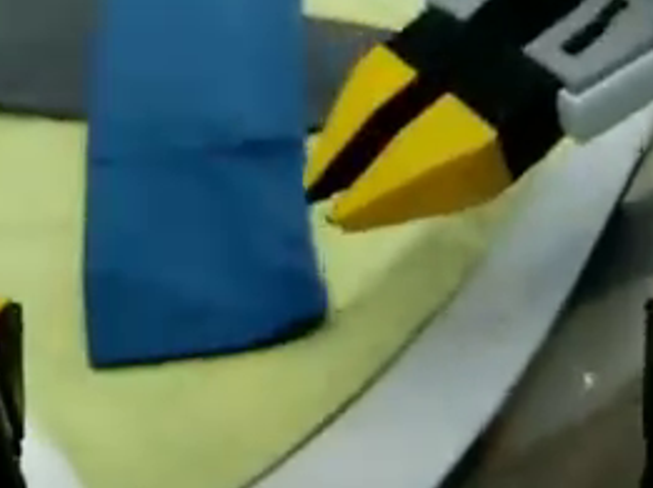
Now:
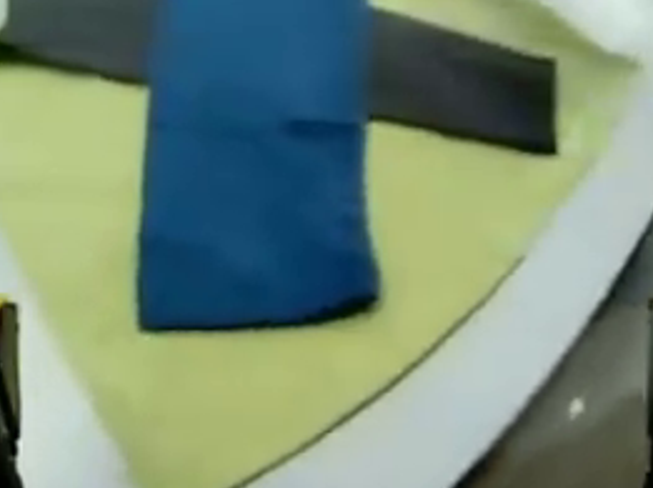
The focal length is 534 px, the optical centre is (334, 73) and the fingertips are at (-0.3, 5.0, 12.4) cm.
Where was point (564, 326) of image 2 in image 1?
[535, 322]
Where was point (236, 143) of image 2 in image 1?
[177, 170]
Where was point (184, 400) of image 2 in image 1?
[141, 433]
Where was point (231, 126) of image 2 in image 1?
[172, 153]
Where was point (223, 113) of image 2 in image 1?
[164, 141]
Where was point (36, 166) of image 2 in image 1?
out of view
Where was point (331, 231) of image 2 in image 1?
[277, 250]
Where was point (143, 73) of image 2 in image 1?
[82, 108]
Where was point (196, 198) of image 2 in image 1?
[140, 230]
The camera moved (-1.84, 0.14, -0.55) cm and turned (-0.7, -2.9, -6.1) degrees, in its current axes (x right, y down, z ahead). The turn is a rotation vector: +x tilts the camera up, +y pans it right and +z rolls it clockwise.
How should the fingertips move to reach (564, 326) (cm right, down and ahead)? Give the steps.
Same point in image 1: (535, 322)
Lens distortion: too large to triangulate
Estimated depth ≈ 19.0 cm
Right of the camera ≈ 9.6 cm
Down from the camera ≈ 10.6 cm
Offset = (right, down, depth) − fingertips = (9.6, 10.6, 19.0) − (-0.3, 5.0, 12.4) = (9.9, 5.6, 6.6) cm
If I closed now, would that point be between the fingertips? no
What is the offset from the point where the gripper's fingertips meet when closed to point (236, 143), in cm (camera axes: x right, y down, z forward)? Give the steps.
Same point in image 1: (177, 170)
Lens distortion: too large to triangulate
Estimated depth ≈ 23.7 cm
Right of the camera = (x − centre x) × depth ÷ focal length = (236 − 334) × 23.7 ÷ 534 = -4.3 cm
Down from the camera = (y − centre y) × depth ÷ focal length = (143 − 73) × 23.7 ÷ 534 = 3.1 cm
Offset = (right, down, depth) − fingertips = (-4.3, 3.1, 23.7) − (-0.3, 5.0, 12.4) = (-4.0, -1.9, 11.3) cm
If I closed now, would that point be between the fingertips? no
